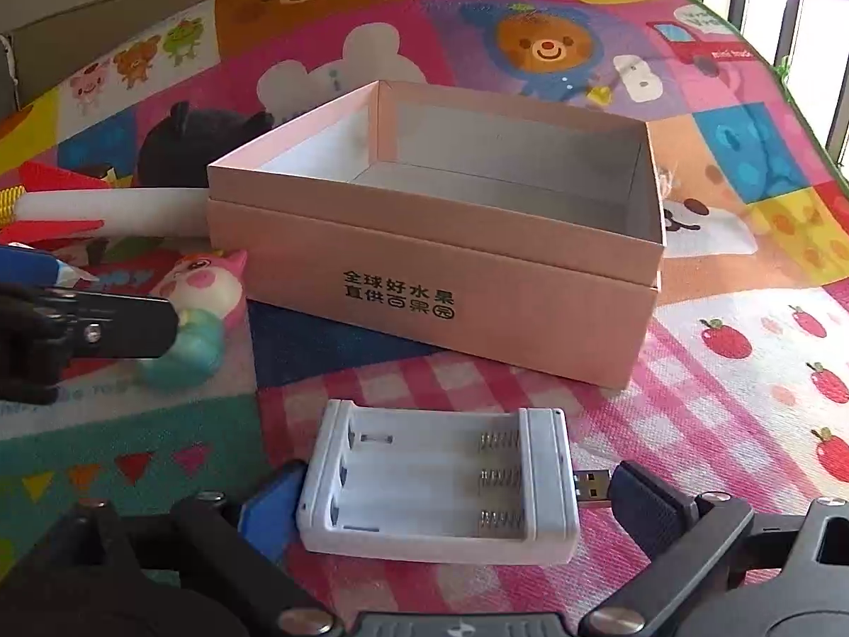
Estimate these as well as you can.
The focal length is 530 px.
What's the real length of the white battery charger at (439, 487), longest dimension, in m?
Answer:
Estimated 0.063 metres.
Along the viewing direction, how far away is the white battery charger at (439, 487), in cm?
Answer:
The depth is 12.2 centimetres.
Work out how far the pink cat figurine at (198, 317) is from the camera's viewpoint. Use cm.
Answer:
Roughly 18.6 centimetres from the viewpoint.
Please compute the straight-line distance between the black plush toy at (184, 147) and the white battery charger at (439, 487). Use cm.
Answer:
About 28.3 centimetres apart.
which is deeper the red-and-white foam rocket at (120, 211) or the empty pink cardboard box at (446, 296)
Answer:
The red-and-white foam rocket is the farther one.
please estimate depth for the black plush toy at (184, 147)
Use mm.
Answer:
About 286 millimetres.
